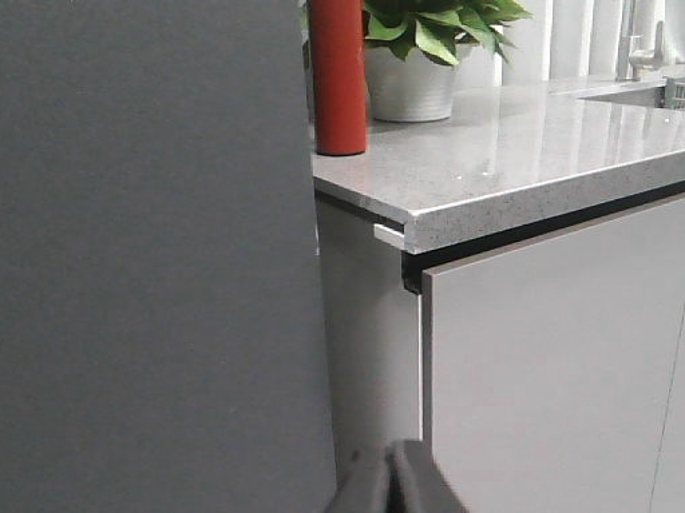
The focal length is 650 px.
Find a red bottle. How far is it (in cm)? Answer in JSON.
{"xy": [335, 19], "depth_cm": 79.6}
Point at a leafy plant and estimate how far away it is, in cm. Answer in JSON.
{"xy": [403, 26], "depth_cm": 96.7}
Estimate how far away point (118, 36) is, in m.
0.424
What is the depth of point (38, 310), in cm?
45.1
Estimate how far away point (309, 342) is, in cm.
61.0
